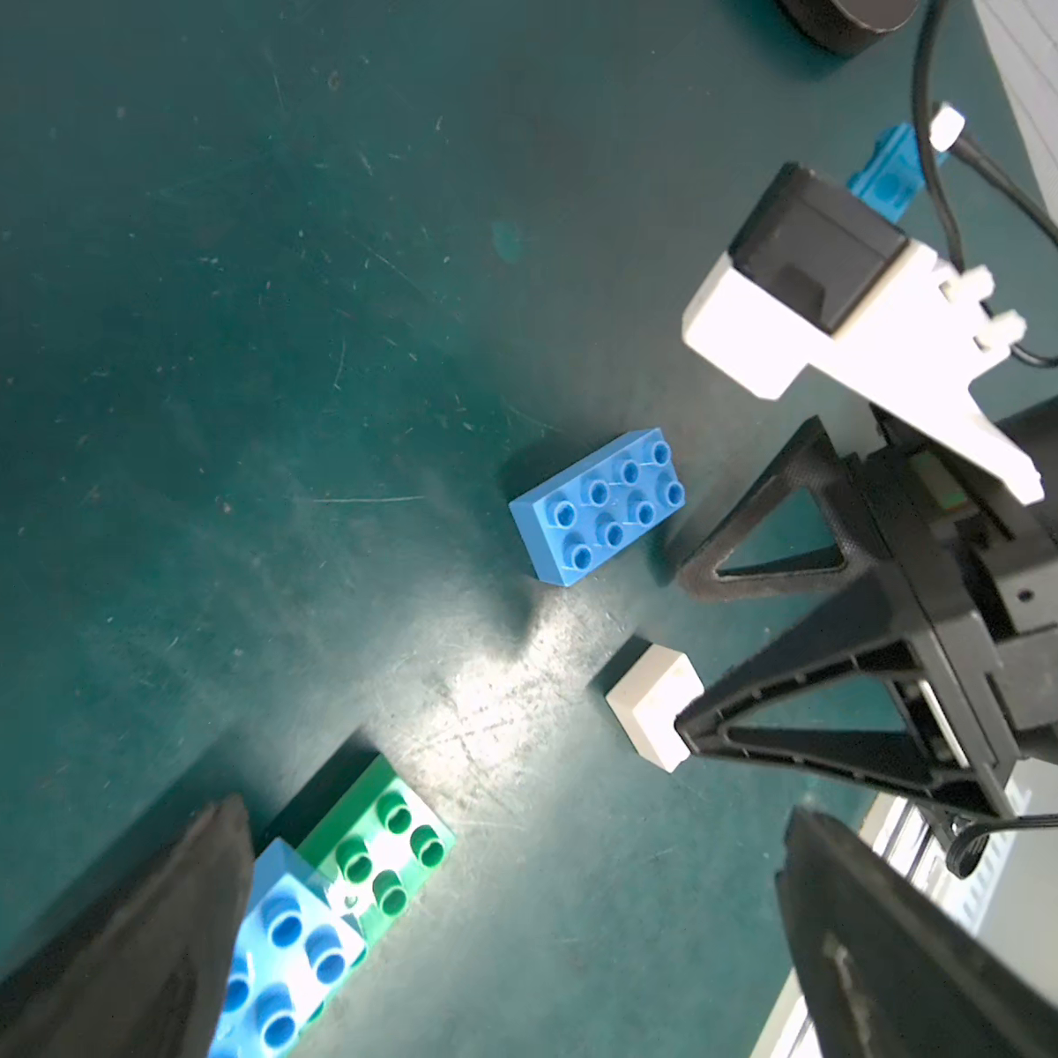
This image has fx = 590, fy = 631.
Operator: Viewed from the camera, which direction does the blue brick near (x=617, y=494) move if it trades places with the green building block near (x=376, y=846): left or right?
Robot: left
Operator: Reading the photo row by row from the top, which of the green building block near (x=376, y=846) or the blue brick near (x=617, y=494) would you reach first?
Robot: the blue brick
Operator: If the robot finishes with the green building block near (x=376, y=846) and moves on to the blue brick near (x=617, y=494), is its sideways motion in the image to the left or right?
Robot: right
